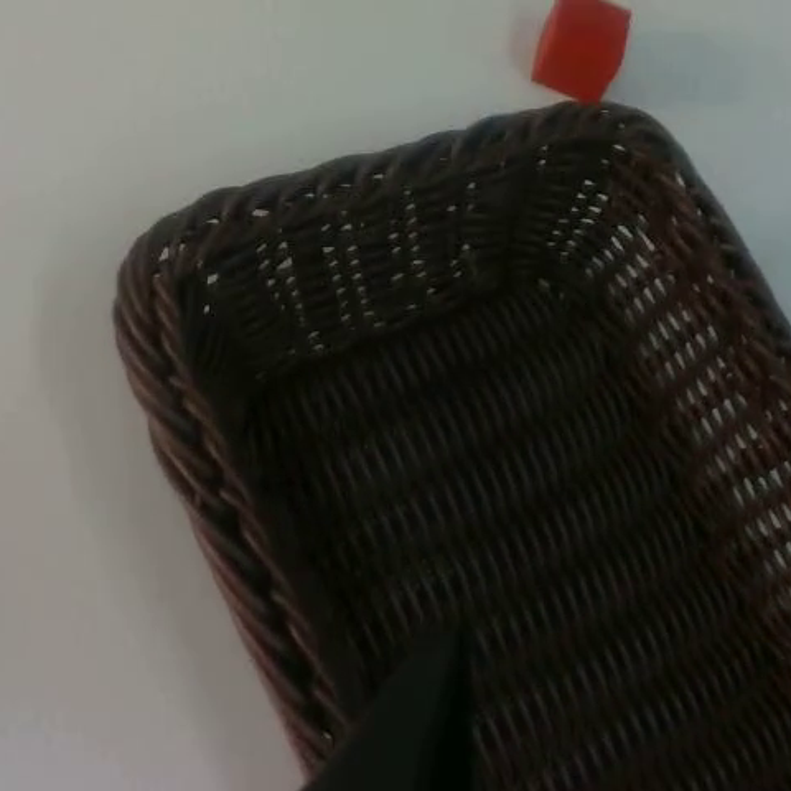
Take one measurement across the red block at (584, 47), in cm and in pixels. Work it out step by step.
True size ≈ 3.2 cm
Endpoints: (543, 34), (621, 60)
Apparent size = √((621 − 543)² + (60 − 34)²) = 82 px
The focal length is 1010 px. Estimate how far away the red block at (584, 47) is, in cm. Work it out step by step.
Distance = focal length × true size / apparent size = 1010 × 3.2 / 82 = 39.4 cm
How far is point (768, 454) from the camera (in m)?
0.333
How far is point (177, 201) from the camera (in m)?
0.347
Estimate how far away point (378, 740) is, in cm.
11.7
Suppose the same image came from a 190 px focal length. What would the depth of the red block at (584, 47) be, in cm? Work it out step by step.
Distance = focal length × true size / apparent size = 190 × 3.2 / 82 = 7.4 cm
